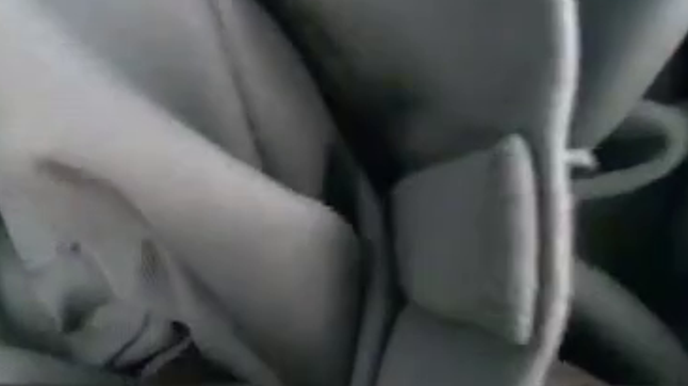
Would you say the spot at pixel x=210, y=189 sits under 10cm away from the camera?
Yes.
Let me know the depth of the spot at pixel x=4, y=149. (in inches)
2.5
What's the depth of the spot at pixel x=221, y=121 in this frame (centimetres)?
7.2
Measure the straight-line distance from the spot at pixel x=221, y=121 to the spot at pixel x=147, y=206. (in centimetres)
1.3
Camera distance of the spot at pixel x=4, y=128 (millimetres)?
63
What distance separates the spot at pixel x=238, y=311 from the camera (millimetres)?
72
